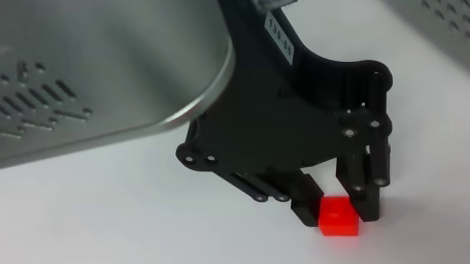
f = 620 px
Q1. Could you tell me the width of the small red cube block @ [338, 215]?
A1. Approximately 0.016 m

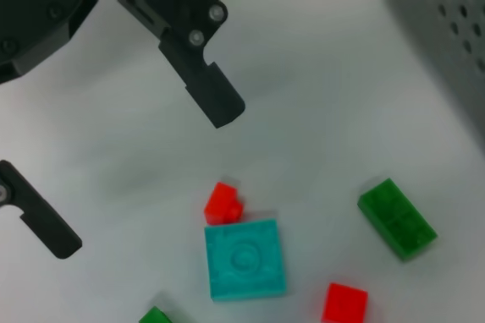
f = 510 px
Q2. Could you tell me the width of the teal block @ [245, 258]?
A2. Approximately 0.032 m

